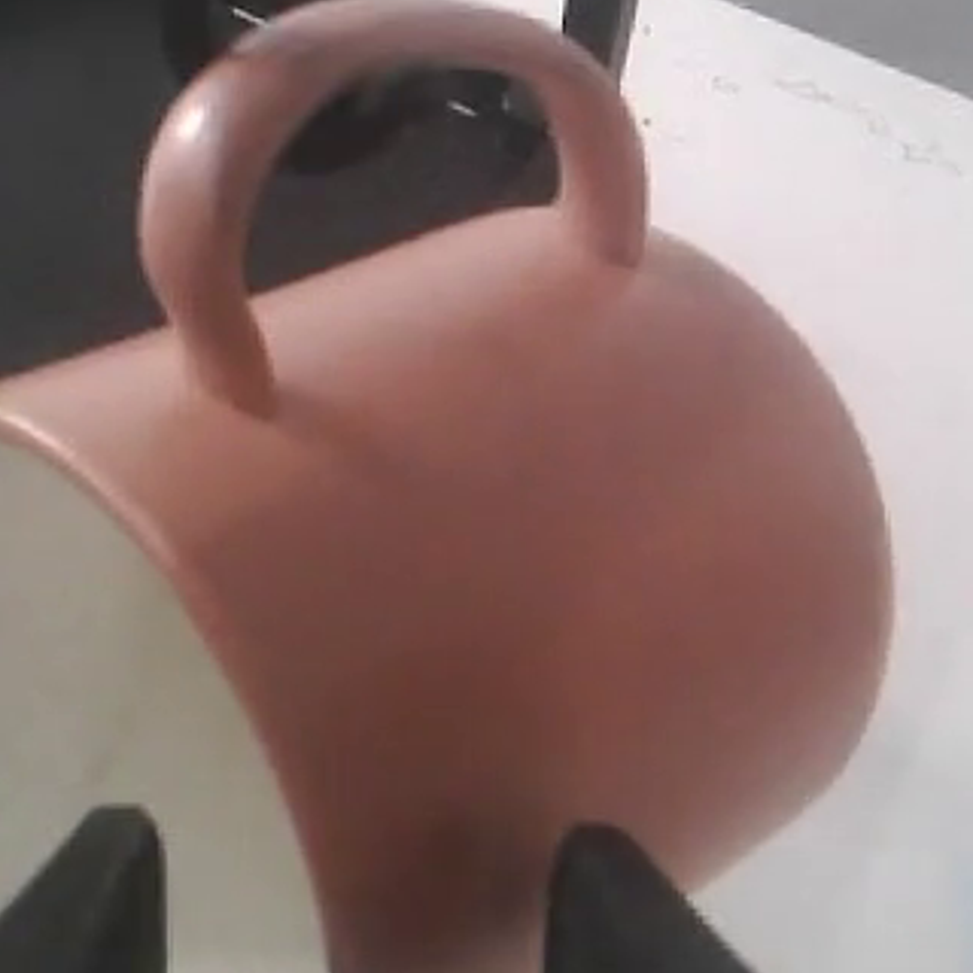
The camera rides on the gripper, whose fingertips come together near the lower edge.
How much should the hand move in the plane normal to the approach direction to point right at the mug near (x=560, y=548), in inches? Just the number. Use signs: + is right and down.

0.7, -1.0

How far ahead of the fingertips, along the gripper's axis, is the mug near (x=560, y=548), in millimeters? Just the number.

23

